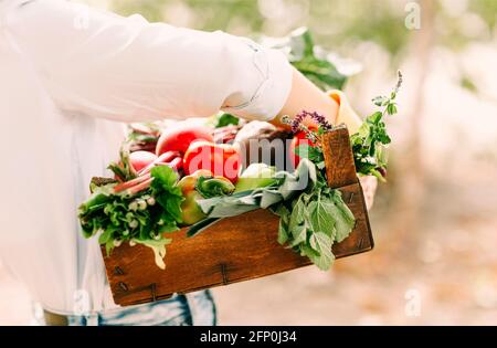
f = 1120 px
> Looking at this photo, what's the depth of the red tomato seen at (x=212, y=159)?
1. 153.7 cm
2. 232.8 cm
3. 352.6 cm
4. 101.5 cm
1
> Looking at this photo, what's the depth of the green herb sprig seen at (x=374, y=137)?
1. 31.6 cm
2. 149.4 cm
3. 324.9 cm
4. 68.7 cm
2
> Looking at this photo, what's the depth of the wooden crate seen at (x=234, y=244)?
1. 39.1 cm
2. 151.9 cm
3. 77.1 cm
2
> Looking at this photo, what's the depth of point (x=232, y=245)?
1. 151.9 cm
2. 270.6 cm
1
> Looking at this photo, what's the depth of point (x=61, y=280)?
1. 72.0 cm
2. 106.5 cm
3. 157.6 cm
3
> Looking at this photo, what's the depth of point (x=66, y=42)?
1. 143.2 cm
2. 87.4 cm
1
